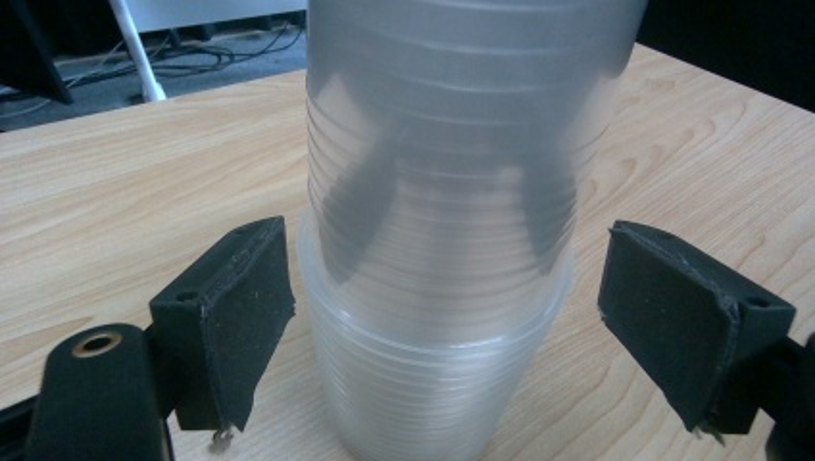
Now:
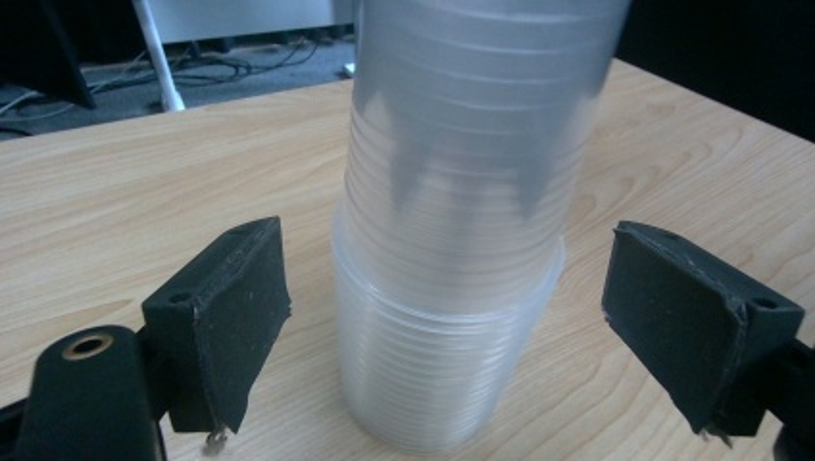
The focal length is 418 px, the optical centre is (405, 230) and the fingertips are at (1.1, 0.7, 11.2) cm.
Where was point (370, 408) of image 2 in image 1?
[357, 437]
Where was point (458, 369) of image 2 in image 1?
[453, 400]
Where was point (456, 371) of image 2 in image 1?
[451, 402]
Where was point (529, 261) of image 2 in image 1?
[535, 277]
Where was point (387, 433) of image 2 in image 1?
[377, 460]
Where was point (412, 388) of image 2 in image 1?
[401, 420]
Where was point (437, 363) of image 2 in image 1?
[428, 396]
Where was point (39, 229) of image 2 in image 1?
out of view
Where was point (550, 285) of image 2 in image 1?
[560, 300]
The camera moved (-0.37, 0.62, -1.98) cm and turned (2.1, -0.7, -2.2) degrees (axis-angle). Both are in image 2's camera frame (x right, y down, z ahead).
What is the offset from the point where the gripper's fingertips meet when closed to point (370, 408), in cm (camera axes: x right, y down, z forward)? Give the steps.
In image 1: (357, 437)
Lens distortion: small
Corrected for the turn = (357, 437) rotated by (-2.1, 0.7, 2.2) degrees = (353, 454)
Shift in y = 454 − 408 = 46 px
Pixels from centre = 454 − 230 = 224 px
Depth = (focal length × move down − pixels from centre × move ahead) / shift = (418 × 0.62 − 224 × (-1.98)) / 46 = (259.16 − (-443.52)) / 46 = 702.68 / 46 = 15.3 cm
Right of the camera = (x − centre x) × depth / focal length = (370 − 405) × 15.3 / 418 = -1.3 cm
Down from the camera = (y − centre y) × depth / focal length = (408 − 230) × 15.3 / 418 = 6.5 cm
Offset = (right, down, depth) − fingertips = (-1.3, 6.5, 15.3) − (1.1, 0.7, 11.2) = (-2.4, 5.8, 4.1) cm
Is that point where the fingertips would close? no
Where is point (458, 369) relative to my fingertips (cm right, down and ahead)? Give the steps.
In image 1: (453, 400)
Lens distortion: small
Corrected for the turn = (453, 400) rotated by (-2.1, 0.7, 2.2) degrees = (452, 420)
Shift in y = 420 − 369 = 51 px
Pixels from centre = 420 − 230 = 190 px
Depth = (focal length × move down − pixels from centre × move ahead) / shift = (418 × 0.62 − 190 × (-1.98)) / 51 = (259.16 − (-376.2)) / 51 = 635.36 / 51 = 12.5 cm
Right of the camera = (x − centre x) × depth / focal length = (458 − 405) × 12.5 / 418 = 1.6 cm
Down from the camera = (y − centre y) × depth / focal length = (369 − 230) × 12.5 / 418 = 4.2 cm
Offset = (right, down, depth) − fingertips = (1.6, 4.2, 12.5) − (1.1, 0.7, 11.2) = (0.5, 3.5, 1.3) cm
Is that point where the fingertips would close? no
